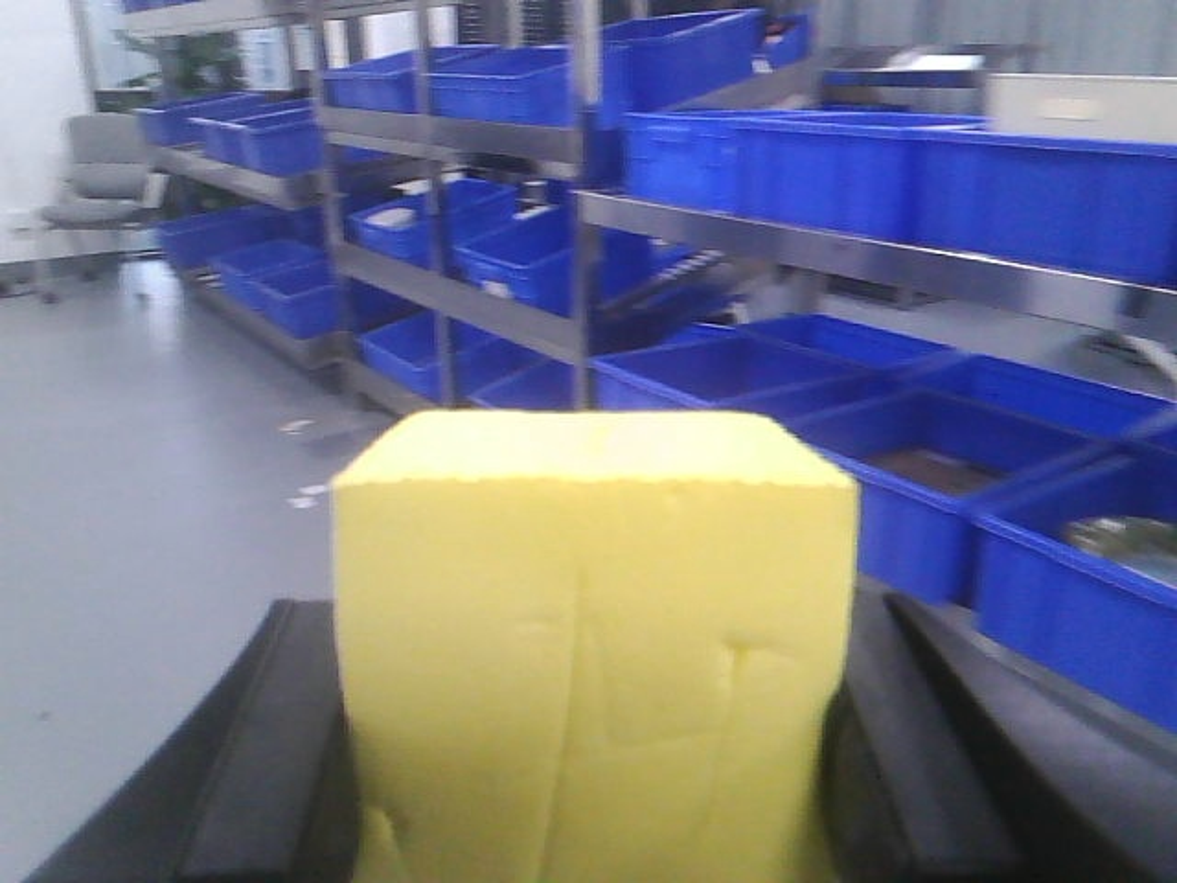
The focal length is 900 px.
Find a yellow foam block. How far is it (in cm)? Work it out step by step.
Location: (594, 644)
Edge pixels: (339, 646), (845, 646)
Size in the image = 845 - 339 = 506 px
Real size: about 5.0 cm
Depth = focal length * real size / size in the image = 900 * 5.0 / 506 = 8.9 cm
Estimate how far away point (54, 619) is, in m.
2.004
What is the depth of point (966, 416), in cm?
156.9
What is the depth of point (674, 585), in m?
0.087
